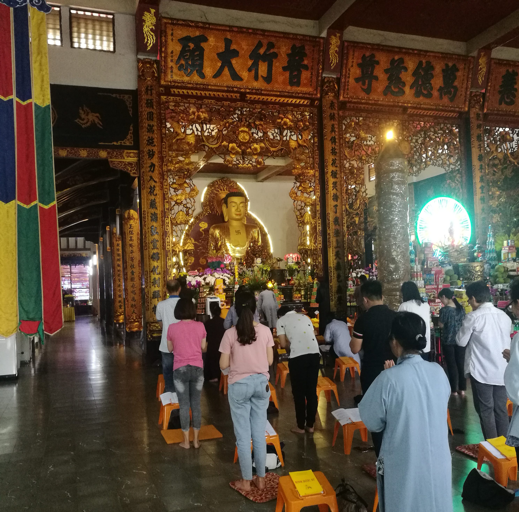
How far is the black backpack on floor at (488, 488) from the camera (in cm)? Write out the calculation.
Endpoints: (465, 479), (512, 501)
Real span ≈ 31.5 cm
Span in pixels = √((512 − 465)² + (501 − 479)²) = 52 px
Focal length ≈ 490 px
Depth = focal length × real span ÷ span in pixels = 490 × 31.5 ÷ 52 = 296.8 cm
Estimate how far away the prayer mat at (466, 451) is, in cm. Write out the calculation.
Endpoints: (455, 449), (478, 449)
Real span ≈ 18.3 cm
Span in pixels = 478 − 455 = 23 px
Depth = focal length × real span ÷ span in pixels = 490 × 18.3 ÷ 23 = 389.9 cm
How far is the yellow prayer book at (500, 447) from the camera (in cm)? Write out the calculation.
Endpoints: (492, 438), (515, 457)
Real span ≈ 19.6 cm
Span in pixels = √((515 − 492)² + (457 − 438)²) = 30 px
Depth = focal length × real span ÷ span in pixels = 490 × 19.6 ÷ 30 = 320.1 cm
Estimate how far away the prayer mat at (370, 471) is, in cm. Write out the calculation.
Endpoints: (374, 463), (374, 478)
Real span ≈ 10.6 cm
Span in pixels = 478 − 463 = 15 px
Depth = focal length × real span ÷ span in pixels = 490 × 10.6 ÷ 15 = 346.3 cm
